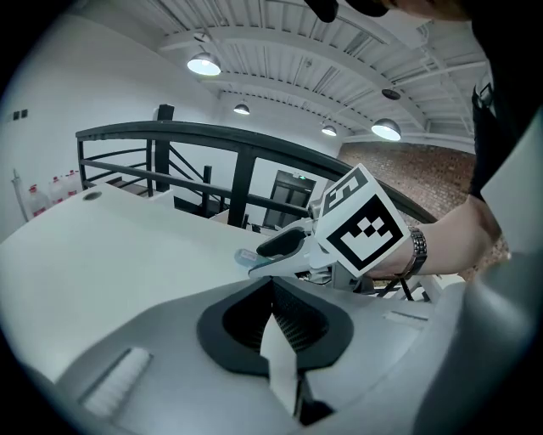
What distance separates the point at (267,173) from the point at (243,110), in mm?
About 2559 mm, straight-line.
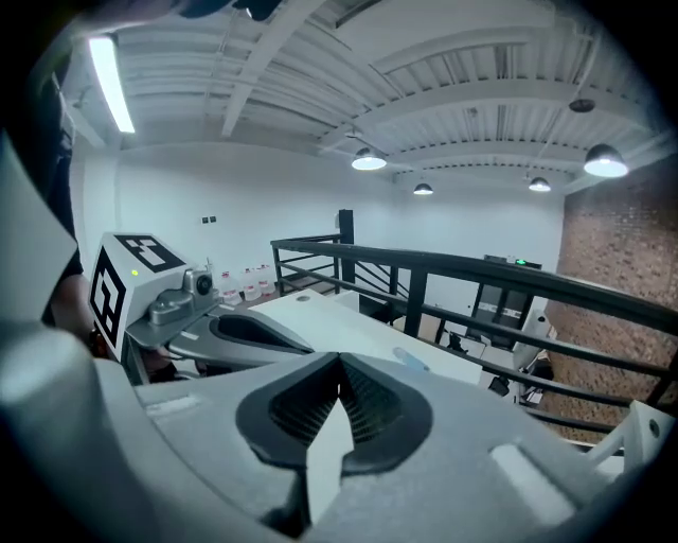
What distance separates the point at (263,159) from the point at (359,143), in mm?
About 2220 mm, straight-line.
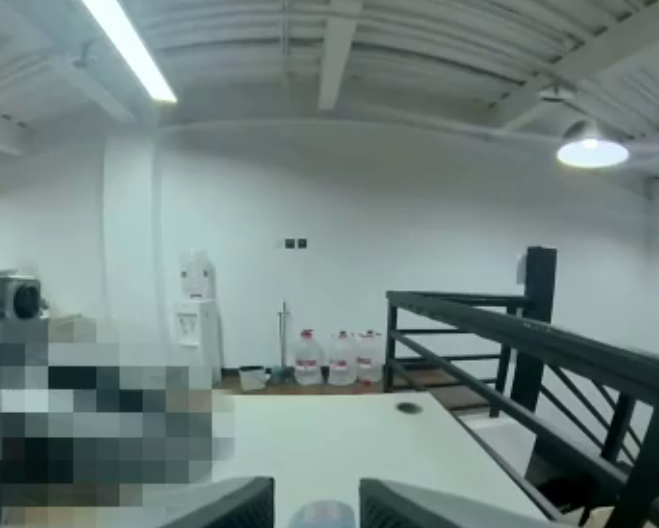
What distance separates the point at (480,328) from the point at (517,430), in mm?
About 1606 mm, straight-line.
